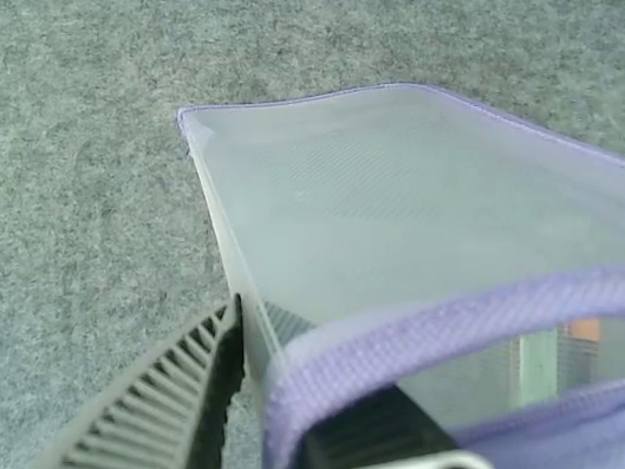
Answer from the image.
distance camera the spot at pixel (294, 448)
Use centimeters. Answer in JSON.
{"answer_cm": 9.1}

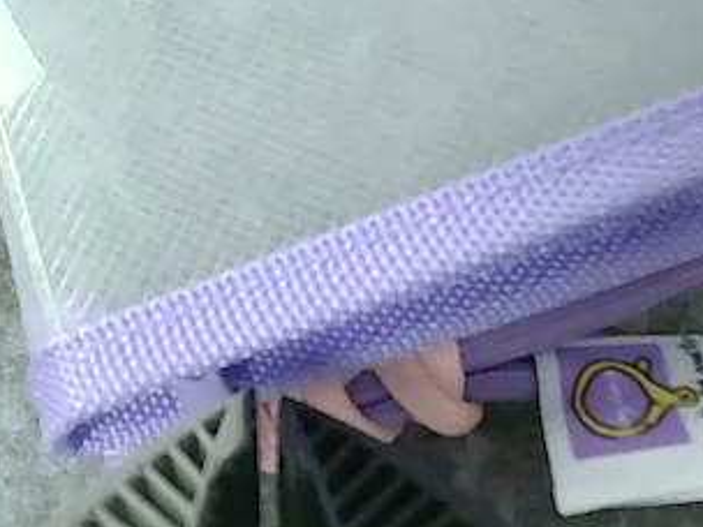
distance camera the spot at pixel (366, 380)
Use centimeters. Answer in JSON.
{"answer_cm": 14.8}

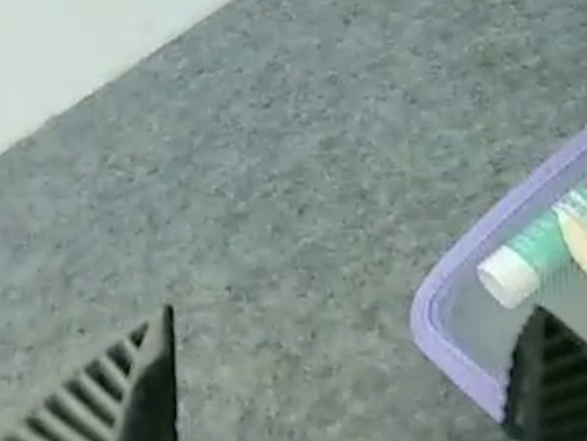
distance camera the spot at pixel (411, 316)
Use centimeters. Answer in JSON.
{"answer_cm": 34.2}

